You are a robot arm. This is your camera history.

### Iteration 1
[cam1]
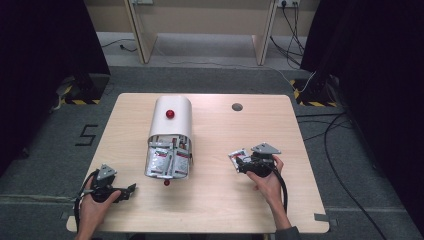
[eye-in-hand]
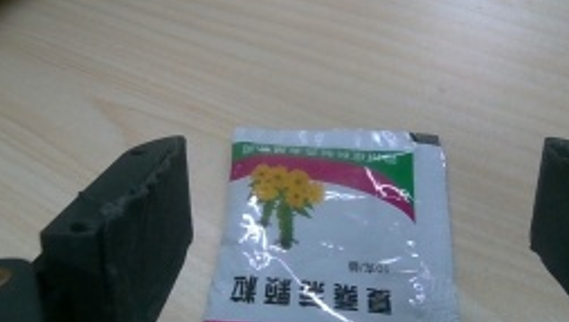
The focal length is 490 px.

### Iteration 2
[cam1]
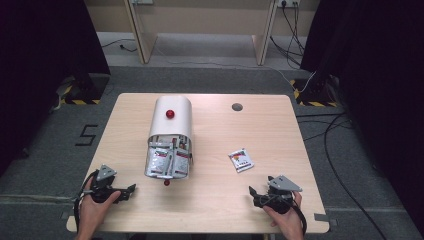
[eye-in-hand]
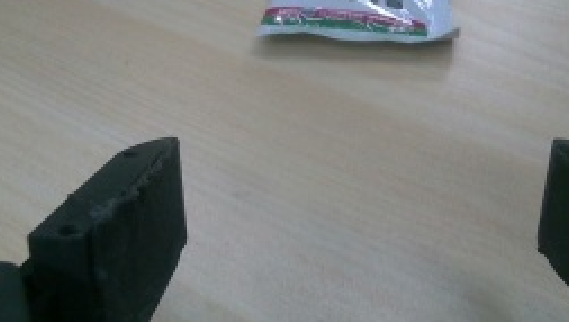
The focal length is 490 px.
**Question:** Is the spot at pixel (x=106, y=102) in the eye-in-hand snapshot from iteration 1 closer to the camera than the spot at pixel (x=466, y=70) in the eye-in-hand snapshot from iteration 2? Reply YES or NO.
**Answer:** NO

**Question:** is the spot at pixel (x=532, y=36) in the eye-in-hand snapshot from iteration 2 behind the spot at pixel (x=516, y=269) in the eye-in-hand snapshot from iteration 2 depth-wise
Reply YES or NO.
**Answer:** YES

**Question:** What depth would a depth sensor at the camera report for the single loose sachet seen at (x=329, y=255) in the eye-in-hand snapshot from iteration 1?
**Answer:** 13.8 cm

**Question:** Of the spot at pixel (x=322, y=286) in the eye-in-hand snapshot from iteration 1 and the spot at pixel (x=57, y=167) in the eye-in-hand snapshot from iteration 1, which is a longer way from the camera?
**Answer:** The spot at pixel (x=57, y=167) in the eye-in-hand snapshot from iteration 1

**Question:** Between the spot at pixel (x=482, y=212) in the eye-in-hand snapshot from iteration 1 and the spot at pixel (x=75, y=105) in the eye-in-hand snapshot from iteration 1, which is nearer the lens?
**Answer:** The spot at pixel (x=482, y=212) in the eye-in-hand snapshot from iteration 1

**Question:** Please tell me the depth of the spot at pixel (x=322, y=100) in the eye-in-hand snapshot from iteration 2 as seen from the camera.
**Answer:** 15.8 cm

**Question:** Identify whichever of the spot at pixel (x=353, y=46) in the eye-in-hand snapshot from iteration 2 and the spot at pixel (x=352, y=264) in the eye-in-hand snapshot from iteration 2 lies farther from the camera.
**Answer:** The spot at pixel (x=353, y=46) in the eye-in-hand snapshot from iteration 2

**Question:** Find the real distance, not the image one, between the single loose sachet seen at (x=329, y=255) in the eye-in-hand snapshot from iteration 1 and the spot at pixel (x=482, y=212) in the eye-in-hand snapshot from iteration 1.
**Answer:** 5.2 cm

